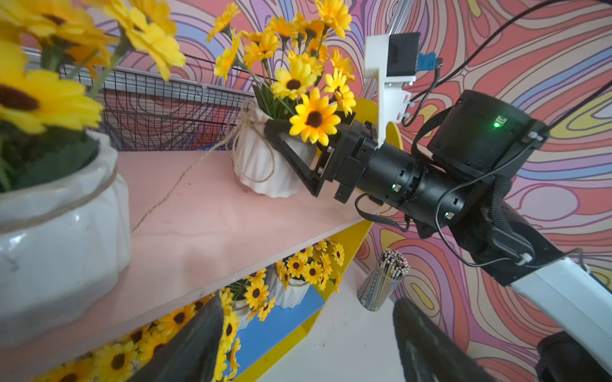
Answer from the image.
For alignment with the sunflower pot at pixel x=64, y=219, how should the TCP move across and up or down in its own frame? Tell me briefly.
The gripper should go 111 mm left and 32 mm up.
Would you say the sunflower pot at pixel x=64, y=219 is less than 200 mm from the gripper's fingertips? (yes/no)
Yes.
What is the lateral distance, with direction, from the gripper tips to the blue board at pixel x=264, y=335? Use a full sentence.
Measured sideways from the fingers, the position of the blue board is 78 mm left.
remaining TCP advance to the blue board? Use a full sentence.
The forward offset of the blue board from the gripper's fingertips along the gripper's axis is 174 mm.
